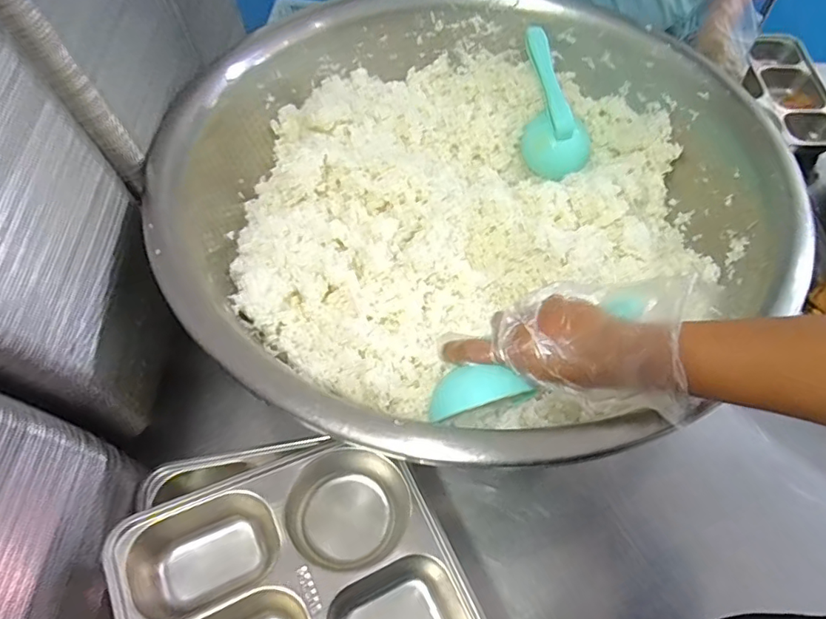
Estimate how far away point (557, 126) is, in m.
0.689
